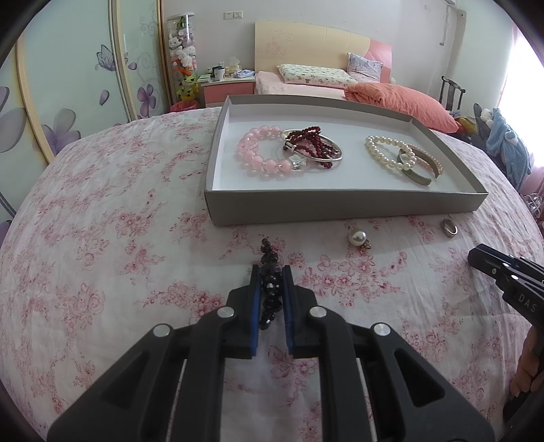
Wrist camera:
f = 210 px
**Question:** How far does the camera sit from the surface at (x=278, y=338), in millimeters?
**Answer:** 104mm

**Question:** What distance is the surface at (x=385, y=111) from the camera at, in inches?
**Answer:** 11in

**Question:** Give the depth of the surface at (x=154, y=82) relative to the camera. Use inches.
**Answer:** 51in

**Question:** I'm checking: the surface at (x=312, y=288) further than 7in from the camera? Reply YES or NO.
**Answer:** NO

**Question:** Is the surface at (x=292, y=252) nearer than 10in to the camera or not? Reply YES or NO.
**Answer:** YES

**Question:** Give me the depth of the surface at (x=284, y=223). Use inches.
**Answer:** 6in

